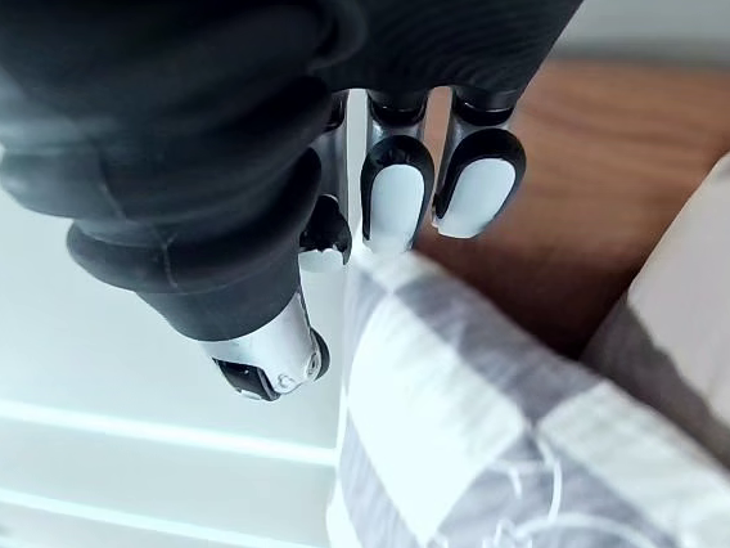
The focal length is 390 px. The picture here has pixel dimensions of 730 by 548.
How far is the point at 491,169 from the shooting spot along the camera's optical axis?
0.100 meters

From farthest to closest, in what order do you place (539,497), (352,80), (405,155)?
(539,497) > (405,155) > (352,80)

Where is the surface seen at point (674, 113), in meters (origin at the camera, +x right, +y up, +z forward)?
(0.229, 0.119, 0.304)

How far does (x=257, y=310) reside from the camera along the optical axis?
0.216 ft

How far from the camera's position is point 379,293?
0.350 metres

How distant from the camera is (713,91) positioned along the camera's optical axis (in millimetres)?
297

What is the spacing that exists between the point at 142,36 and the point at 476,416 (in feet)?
0.892

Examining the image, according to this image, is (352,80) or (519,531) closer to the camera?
(352,80)

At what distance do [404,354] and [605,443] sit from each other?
0.452 ft

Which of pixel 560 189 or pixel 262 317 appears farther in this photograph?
pixel 560 189

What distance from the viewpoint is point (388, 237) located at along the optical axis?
0.121 metres

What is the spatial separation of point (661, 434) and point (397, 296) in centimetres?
19.5

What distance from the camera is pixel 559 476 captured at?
22.5 centimetres

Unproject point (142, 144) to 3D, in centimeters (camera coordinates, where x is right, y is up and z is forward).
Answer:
(-2.5, 1.4, 4.2)

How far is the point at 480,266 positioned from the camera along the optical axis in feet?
1.246

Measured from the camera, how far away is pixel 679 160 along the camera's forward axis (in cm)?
31.3

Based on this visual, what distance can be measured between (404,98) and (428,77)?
29 millimetres

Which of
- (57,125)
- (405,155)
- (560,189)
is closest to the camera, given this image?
(57,125)

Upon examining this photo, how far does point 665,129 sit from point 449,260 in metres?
0.188

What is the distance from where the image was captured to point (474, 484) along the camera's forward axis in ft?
0.804

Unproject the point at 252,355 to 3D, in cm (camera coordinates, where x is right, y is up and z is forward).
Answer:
(-2.2, -1.6, 7.4)

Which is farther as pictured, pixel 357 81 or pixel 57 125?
pixel 357 81
